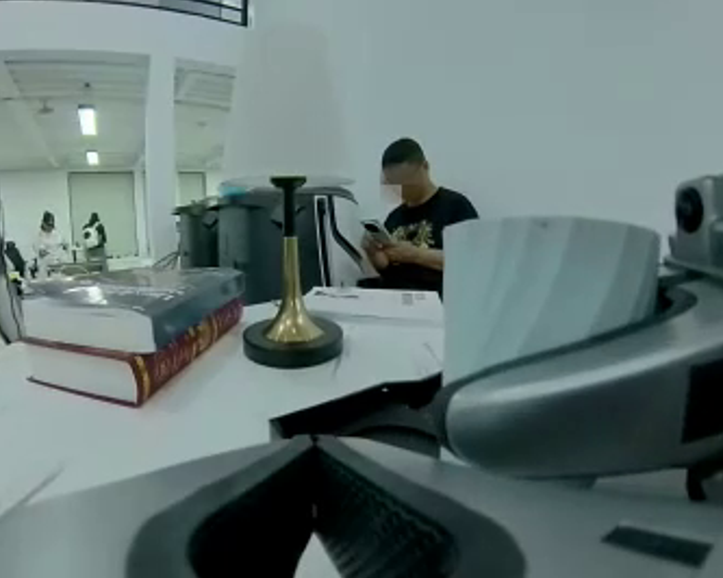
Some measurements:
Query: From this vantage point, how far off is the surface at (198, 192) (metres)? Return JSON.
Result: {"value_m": 5.065}
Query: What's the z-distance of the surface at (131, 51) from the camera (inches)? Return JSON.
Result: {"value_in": 71.0}
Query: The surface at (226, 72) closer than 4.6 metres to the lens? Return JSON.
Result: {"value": true}
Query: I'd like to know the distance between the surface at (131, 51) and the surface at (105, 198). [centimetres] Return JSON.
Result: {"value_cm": 282.9}
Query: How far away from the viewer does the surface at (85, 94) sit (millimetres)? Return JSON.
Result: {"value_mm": 2329}
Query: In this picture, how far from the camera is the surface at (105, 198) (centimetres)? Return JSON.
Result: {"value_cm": 377.5}
